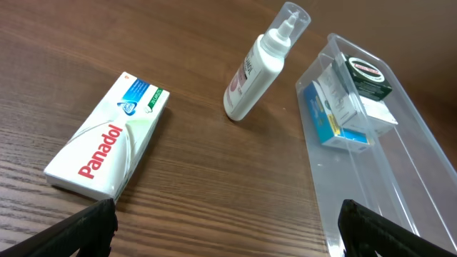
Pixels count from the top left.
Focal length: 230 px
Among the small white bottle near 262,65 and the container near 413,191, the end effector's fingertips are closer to the small white bottle.
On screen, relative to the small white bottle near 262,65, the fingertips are lower.
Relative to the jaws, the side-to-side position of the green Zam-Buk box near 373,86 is 8 inches right.
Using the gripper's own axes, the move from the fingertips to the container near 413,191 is 9 inches right, 5 inches down and 6 inches forward.
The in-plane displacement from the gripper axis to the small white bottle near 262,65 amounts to 1 inch right and 1 inch up.
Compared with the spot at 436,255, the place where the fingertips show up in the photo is higher.
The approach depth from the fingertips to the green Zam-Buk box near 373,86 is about 9 inches.
